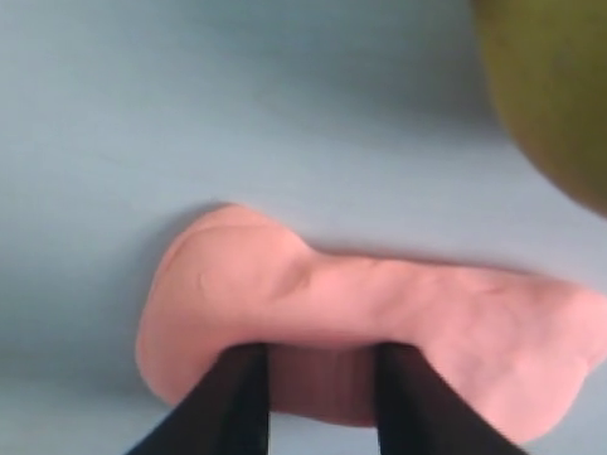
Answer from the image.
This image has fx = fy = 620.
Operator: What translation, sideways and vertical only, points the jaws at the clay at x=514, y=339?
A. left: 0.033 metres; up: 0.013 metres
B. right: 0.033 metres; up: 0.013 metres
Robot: B
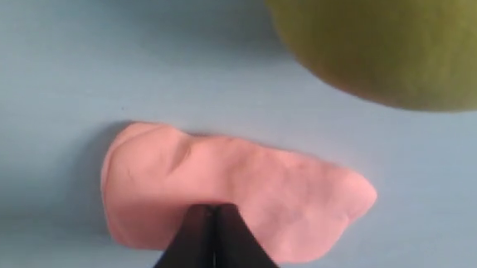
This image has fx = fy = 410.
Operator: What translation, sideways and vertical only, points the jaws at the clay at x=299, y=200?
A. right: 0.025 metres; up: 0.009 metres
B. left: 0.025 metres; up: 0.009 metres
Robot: A
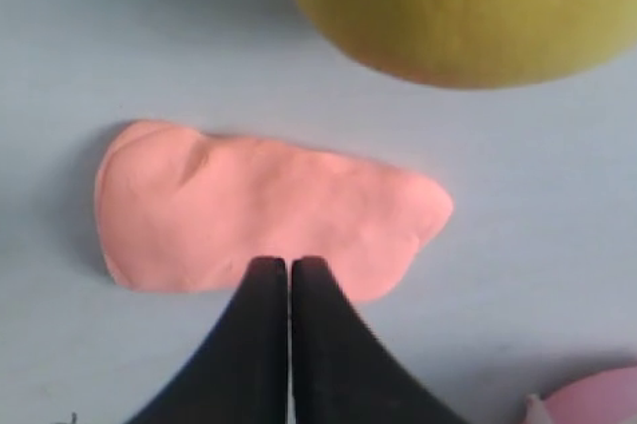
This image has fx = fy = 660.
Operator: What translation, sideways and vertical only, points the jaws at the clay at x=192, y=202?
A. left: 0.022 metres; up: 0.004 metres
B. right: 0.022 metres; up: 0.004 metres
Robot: A
